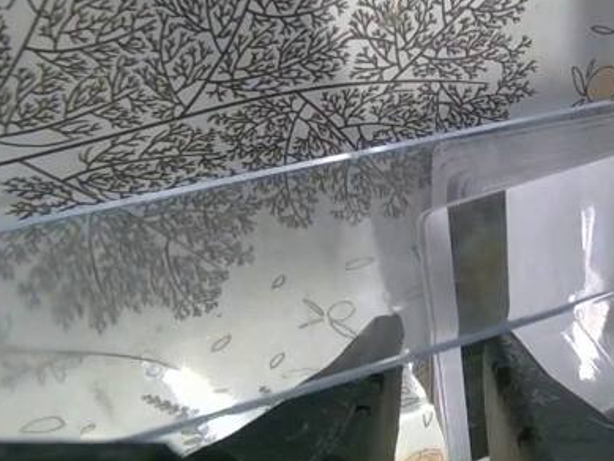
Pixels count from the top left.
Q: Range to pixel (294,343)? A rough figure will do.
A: around 18 cm
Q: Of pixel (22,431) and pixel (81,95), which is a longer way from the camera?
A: pixel (22,431)
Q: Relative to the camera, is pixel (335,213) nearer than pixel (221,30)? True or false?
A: false
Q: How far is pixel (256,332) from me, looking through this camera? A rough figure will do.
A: around 17 cm
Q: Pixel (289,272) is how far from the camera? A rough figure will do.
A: around 16 cm
